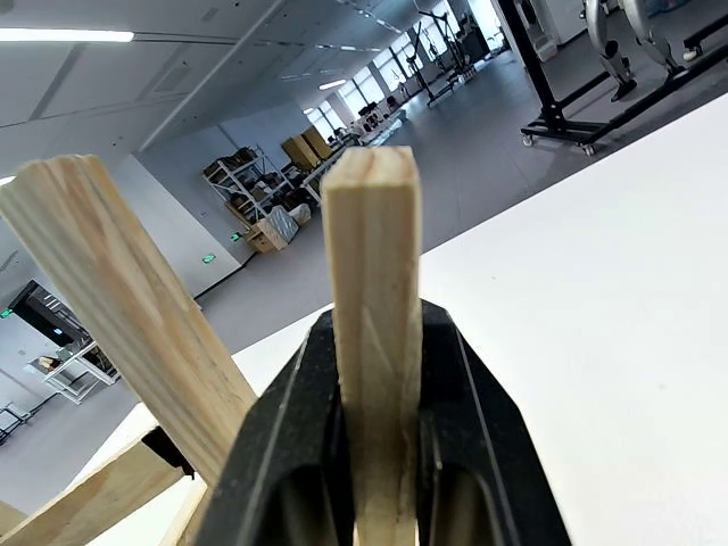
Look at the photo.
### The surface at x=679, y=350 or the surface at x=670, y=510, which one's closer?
surface at x=670, y=510

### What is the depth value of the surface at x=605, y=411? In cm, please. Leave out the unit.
18.1

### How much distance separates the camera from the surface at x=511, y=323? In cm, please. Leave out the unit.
27.1

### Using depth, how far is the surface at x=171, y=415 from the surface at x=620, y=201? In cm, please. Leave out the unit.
35.6

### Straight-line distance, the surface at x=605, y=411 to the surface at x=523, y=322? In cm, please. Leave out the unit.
9.2

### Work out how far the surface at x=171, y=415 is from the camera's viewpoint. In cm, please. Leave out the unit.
12.3

